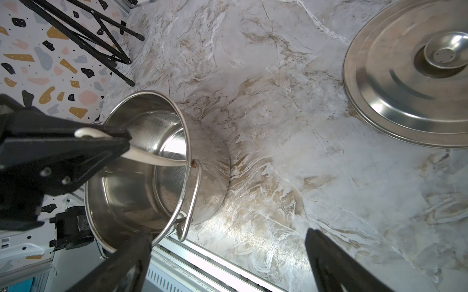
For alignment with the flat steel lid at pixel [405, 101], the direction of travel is right.
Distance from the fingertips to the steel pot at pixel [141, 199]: thirty-nine centimetres.
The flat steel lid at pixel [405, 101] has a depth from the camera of twenty-seven centimetres.
